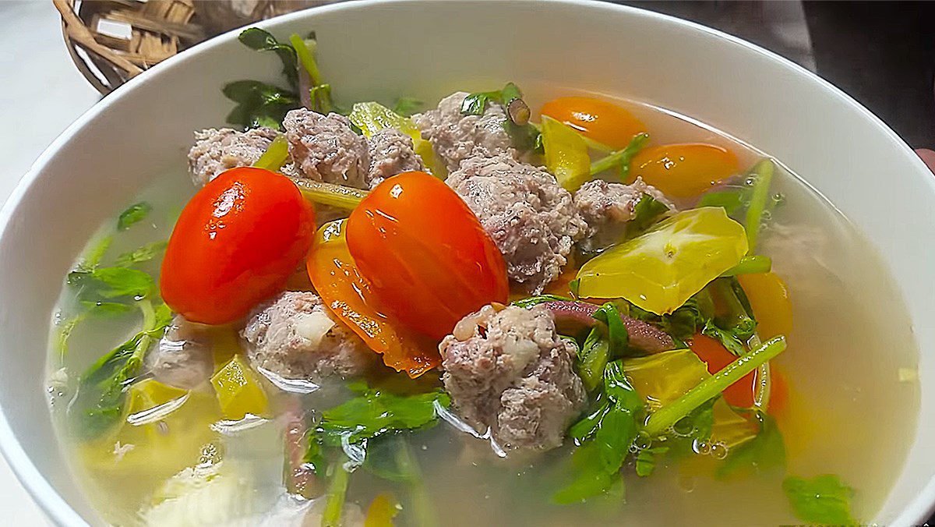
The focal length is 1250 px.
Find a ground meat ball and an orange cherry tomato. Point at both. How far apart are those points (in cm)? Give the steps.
Ground meat ball: at (513, 376), depth ≈ 23.8 cm
Orange cherry tomato: at (425, 252), depth ≈ 24.2 cm
Difference in the image plane ≈ 2.9 cm
Depth difference = 24.2 - 23.8 = 0.4 cm
Total distance = √(difference in the image plane² + depth difference²) = √(2.9² + 0.4²) = 2.9 cm
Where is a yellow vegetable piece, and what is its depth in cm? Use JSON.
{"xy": [665, 261], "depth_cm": 25.9}
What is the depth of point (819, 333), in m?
0.275
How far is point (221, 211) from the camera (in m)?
0.253
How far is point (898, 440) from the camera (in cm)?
25.3
